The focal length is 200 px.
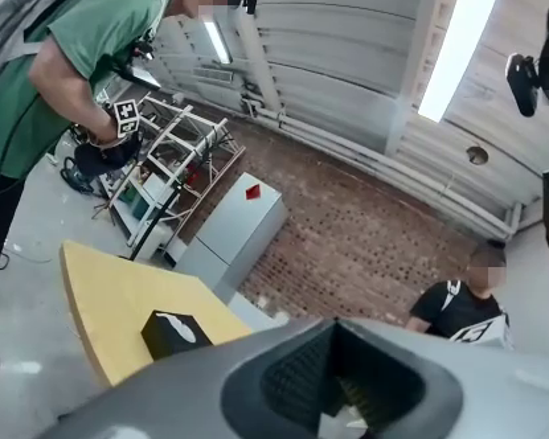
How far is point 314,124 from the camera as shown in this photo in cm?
291.7

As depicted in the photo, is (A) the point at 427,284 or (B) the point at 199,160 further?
(B) the point at 199,160

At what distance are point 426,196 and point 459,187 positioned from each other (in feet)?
1.749

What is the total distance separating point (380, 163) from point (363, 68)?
1066 millimetres

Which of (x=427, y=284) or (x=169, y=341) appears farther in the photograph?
(x=427, y=284)

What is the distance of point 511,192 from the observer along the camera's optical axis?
1.206 m

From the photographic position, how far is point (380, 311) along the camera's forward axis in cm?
180.0

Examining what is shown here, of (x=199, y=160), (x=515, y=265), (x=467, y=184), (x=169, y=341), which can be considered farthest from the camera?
(x=199, y=160)

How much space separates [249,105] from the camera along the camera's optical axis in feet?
9.686

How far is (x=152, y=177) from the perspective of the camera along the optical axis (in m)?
2.708

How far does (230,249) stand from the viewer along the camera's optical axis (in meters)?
1.926

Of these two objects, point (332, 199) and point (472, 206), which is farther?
point (332, 199)

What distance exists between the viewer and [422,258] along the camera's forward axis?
1.818m

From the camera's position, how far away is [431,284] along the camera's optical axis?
168.9 cm

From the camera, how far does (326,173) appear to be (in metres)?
2.573

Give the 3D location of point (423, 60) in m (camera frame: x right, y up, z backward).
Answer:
(1.038, 1.248, -0.982)

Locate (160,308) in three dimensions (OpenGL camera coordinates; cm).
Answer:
(-34.1, -25.3, -55.1)

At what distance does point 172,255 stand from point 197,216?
0.647m

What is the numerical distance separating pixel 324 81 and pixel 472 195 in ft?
7.762

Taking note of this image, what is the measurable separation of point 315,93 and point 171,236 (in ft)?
8.953

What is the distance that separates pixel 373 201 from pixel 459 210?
104.0cm

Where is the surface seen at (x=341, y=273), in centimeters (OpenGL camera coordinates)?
(73.0, -60.6, -208.0)

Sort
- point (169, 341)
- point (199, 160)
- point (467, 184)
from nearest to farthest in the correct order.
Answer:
point (169, 341) < point (467, 184) < point (199, 160)
